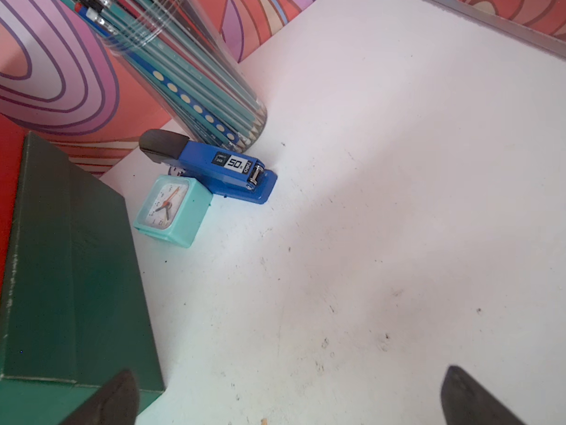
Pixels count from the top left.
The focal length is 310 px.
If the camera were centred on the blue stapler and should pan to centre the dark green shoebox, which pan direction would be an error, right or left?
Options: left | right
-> right
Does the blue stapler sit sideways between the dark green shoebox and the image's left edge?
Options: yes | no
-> no
